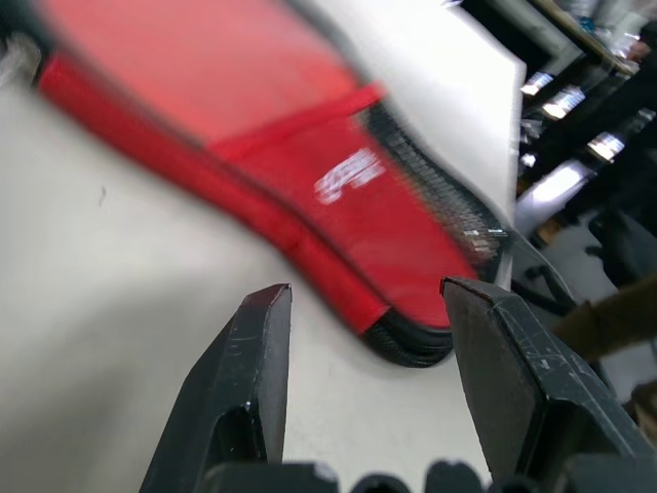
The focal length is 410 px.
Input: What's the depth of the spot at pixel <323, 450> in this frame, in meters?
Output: 0.129 meters
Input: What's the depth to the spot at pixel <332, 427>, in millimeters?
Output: 135 millimeters
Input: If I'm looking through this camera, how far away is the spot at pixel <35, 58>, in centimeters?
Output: 14.4 centimeters
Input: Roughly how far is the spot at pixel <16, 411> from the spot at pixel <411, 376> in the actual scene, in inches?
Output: 5.1 inches
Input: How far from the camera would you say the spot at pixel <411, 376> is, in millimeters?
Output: 164 millimeters
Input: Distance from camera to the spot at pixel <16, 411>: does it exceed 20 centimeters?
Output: No
